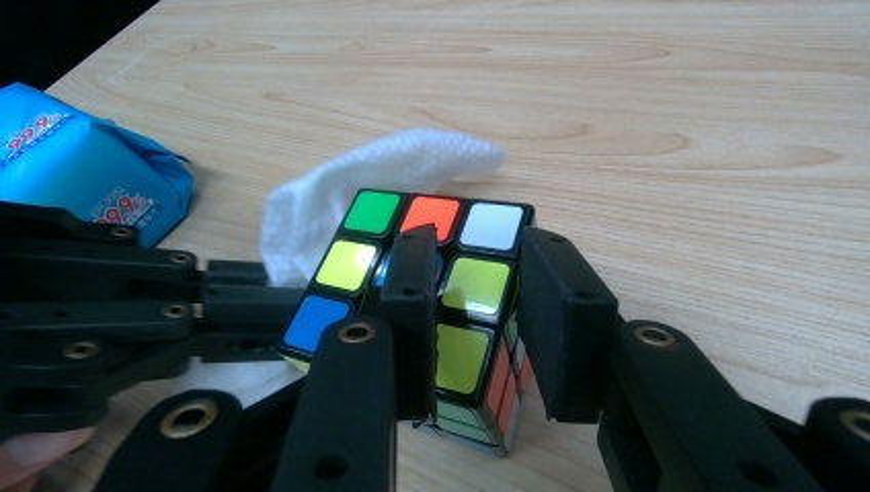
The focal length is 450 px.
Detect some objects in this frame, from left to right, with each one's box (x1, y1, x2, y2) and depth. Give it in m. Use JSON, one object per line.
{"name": "blue plastic package", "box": [0, 84, 193, 246], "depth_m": 0.194}
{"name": "white cloth", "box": [261, 129, 503, 287], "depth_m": 0.142}
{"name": "rubik's cube", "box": [281, 189, 533, 455], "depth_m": 0.099}

